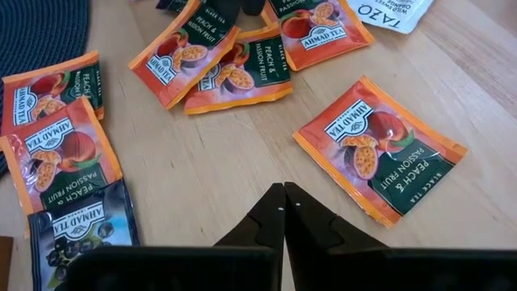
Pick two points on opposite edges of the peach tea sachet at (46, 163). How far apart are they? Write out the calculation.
Physical span ≈ 6.6 cm
Opposite edges: (14, 179), (105, 135)
Span in the image = √((105 - 14)² + (179 - 135)²) = 101 px
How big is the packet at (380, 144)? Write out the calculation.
Physical span ≈ 7.4 cm
Opposite edges: (336, 100), (427, 191)
Span in the image = √((427 - 336)² + (191 - 100)²) = 129 px
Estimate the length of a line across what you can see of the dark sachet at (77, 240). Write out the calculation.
Physical span ≈ 6.5 cm
Opposite edges: (31, 258), (134, 218)
Span in the image = √((134 - 31)² + (258 - 218)²) = 110 px
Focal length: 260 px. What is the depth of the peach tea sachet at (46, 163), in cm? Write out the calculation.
Distance from the camera = focal length × physical span / span in the image = 260 × 6.6 / 101 = 17.0 cm
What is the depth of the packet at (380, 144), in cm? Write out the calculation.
Distance from the camera = focal length × physical span / span in the image = 260 × 7.4 / 129 = 14.9 cm
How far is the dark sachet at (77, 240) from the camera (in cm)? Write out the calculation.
Distance from the camera = focal length × physical span / span in the image = 260 × 6.5 / 110 = 15.4 cm
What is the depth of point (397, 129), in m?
0.157
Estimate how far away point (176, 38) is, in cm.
19.9
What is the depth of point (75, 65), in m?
0.207
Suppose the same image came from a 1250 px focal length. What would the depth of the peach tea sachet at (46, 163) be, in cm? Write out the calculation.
Distance from the camera = focal length × physical span / span in the image = 1250 × 6.6 / 101 = 81.7 cm
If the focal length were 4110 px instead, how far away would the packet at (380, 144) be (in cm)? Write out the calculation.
Distance from the camera = focal length × physical span / span in the image = 4110 × 7.4 / 129 = 235.8 cm
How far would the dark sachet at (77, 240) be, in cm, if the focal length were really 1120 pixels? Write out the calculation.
Distance from the camera = focal length × physical span / span in the image = 1120 × 6.5 / 110 = 66.2 cm
